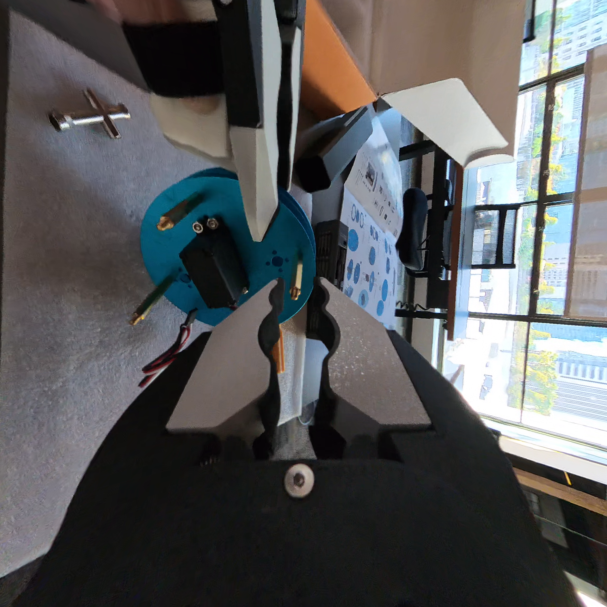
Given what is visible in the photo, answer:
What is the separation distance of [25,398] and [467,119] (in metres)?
0.55

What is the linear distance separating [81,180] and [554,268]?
143.80 inches

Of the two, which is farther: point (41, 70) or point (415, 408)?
point (41, 70)

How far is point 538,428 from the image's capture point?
2.70 metres

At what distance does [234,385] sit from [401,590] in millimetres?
54

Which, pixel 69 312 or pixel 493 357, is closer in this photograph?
pixel 69 312

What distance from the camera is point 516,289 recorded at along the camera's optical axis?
2.79 meters

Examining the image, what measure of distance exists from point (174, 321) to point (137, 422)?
16.4cm

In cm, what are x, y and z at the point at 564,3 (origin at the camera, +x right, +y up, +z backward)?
(260.7, 300.1, -254.4)

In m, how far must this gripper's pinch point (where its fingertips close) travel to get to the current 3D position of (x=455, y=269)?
1.23

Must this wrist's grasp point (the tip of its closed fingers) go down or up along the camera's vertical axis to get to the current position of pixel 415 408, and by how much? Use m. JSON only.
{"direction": "down", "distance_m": 0.041}

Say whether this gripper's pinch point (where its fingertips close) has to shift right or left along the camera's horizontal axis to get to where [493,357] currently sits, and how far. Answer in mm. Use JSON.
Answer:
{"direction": "right", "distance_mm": 2198}

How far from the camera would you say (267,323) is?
10.1cm

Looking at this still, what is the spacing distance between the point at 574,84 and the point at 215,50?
4.14 meters

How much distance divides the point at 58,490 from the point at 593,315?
11.892 ft

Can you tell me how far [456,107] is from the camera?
13.36 inches

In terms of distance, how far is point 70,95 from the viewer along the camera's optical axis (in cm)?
15.8

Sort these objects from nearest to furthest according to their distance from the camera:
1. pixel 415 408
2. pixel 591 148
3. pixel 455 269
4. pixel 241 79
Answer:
1. pixel 415 408
2. pixel 241 79
3. pixel 455 269
4. pixel 591 148

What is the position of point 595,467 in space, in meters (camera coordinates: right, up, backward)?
(2.466, -1.384, -2.151)

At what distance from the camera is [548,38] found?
2.61m

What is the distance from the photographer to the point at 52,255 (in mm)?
155

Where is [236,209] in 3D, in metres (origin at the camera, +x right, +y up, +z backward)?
(-0.041, 0.057, -0.154)

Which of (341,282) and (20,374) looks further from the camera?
(341,282)

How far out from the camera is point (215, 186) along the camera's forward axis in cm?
14.6

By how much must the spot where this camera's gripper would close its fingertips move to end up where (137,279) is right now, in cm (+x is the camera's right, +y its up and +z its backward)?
(-12.3, 0.5, -3.9)

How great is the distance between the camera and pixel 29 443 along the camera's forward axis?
151mm

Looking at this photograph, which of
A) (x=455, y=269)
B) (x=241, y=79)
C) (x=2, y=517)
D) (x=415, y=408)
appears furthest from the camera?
(x=455, y=269)
